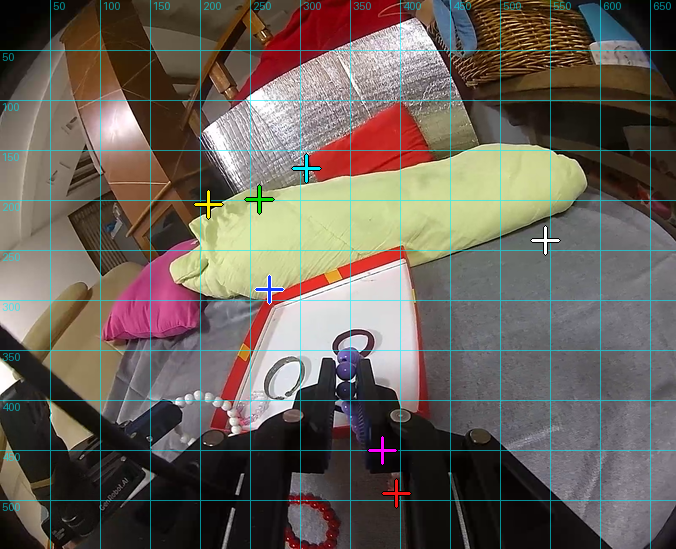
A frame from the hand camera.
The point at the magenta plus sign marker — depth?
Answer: Approx. 7.0 centimeters.
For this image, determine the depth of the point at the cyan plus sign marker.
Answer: Approx. 91.7 centimeters.
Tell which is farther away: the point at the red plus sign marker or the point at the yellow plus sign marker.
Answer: The point at the yellow plus sign marker.
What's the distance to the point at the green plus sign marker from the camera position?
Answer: Approx. 59.6 centimeters.
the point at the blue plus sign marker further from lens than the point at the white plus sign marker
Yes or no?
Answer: Yes.
